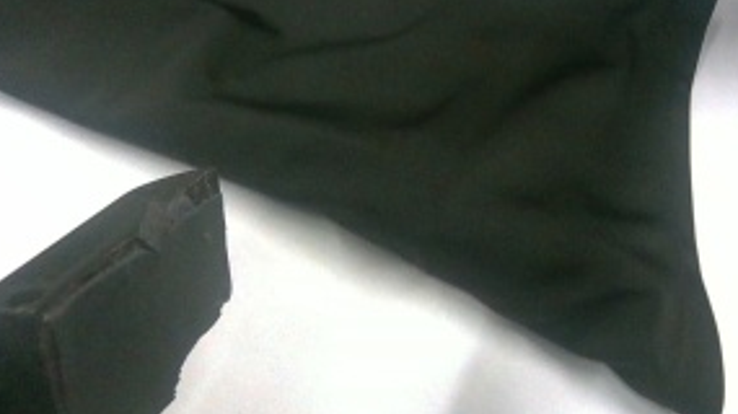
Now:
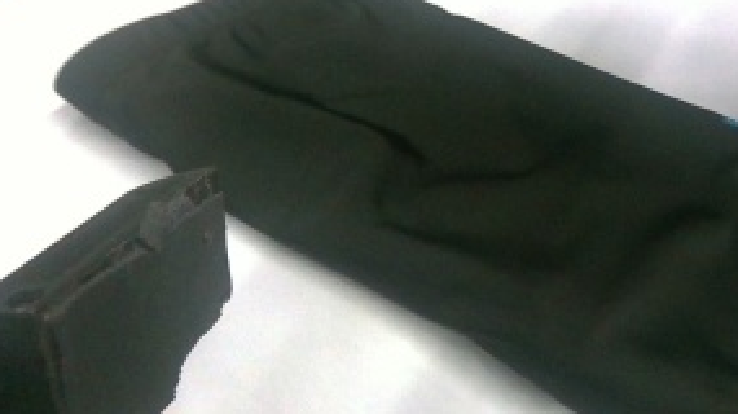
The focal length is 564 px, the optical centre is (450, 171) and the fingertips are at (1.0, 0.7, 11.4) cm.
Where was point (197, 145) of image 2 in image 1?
out of view
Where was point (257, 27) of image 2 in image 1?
out of view
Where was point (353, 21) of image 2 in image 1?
out of view
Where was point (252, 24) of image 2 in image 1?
out of view
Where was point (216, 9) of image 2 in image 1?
out of view
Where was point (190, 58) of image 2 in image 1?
out of view
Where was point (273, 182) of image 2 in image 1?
[87, 65]
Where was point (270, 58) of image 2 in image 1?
out of view
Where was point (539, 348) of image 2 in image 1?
[398, 214]
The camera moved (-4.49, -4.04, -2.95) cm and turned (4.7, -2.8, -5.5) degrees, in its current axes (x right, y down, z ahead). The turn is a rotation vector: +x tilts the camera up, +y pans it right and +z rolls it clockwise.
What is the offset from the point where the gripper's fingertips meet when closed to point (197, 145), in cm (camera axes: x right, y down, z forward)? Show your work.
Match in image 1: out of view, so can't triangulate
Depth by eye ≈ 26.4 cm
Right of the camera = (x - centre x) × depth / focal length = (197 - 450) × 26.4 / 564 = -11.8 cm
Down from the camera = (y - centre y) × depth / focal length = (145 - 171) × 26.4 / 564 = -1.2 cm
From the fingertips = (right, down, depth) - fingertips = (-11.8, -1.2, 26.4) - (1.0, 0.7, 11.4) = (-12.8, -1.9, 15.0) cm
If I closed now, would that point be between the fingertips? no
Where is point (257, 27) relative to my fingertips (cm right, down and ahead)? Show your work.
Match in image 1: out of view, so can't triangulate
Depth by eye ≈ 30.9 cm
Right of the camera = (x - centre x) × depth / focal length = (257 - 450) × 30.9 / 564 = -10.6 cm
Down from the camera = (y - centre y) × depth / focal length = (27 - 171) × 30.9 / 564 = -7.9 cm
From the fingertips = (right, down, depth) - fingertips = (-10.6, -7.9, 30.9) - (1.0, 0.7, 11.4) = (-11.6, -8.6, 19.5) cm
If I closed now, would that point be between the fingertips? no
